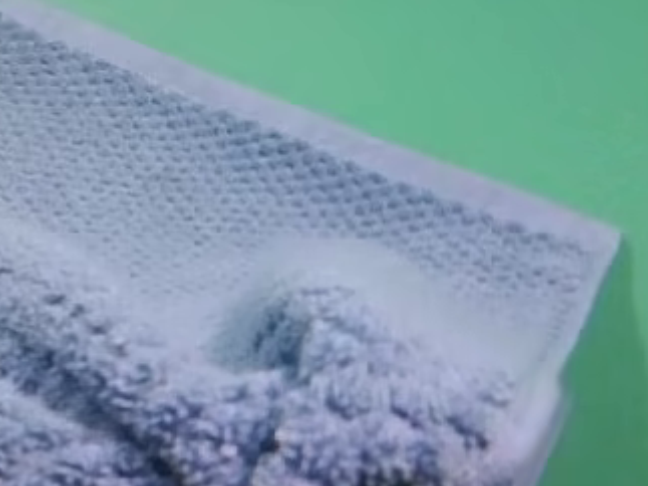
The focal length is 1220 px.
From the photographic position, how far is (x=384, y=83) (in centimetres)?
49.8

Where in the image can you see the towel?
[21, 189]

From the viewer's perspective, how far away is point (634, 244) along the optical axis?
47.5 cm

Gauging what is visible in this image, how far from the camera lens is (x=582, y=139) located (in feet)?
1.615

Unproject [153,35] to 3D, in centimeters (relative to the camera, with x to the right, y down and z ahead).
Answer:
(-6.9, -8.3, 50.0)

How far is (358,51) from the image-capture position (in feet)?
1.652

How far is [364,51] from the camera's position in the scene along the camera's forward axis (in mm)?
504

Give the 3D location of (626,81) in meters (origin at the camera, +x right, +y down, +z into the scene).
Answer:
(0.119, -0.063, 0.504)

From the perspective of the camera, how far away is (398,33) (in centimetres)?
50.8

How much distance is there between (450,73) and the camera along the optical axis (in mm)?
502

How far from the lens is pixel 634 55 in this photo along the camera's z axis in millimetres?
509

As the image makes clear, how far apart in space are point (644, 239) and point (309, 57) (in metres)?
0.149
